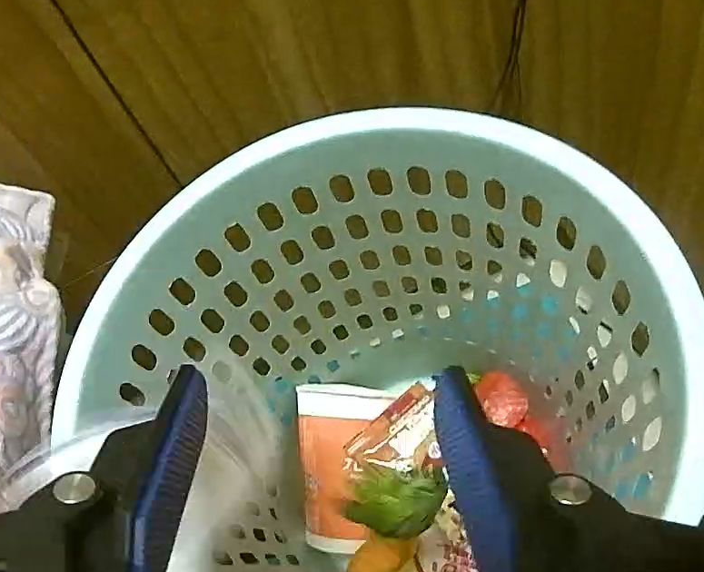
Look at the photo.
(1) For this image, determine the depth of the orange-and-white cup at pixel (336, 467).
Solution: 366 millimeters
(2) I want to know how far the toy carrot at pixel (386, 553) is from the camera.
Solution: 337 millimeters
(3) Camera-wise, point (478, 520) or point (312, 179), which is closer?
Solution: point (478, 520)
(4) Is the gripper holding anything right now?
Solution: No, nothing appears to be held between the gripper's fingers.
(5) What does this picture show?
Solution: A gripper with two dark fingers is over a pale green plastic basket with holes in its sides, which holds a paper cup, a shiny packet, something orange with a green leafy top and other items, on a wood-patterned surface.
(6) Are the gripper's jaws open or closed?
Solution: The gripper is open, with a wide gap between its two fingers.
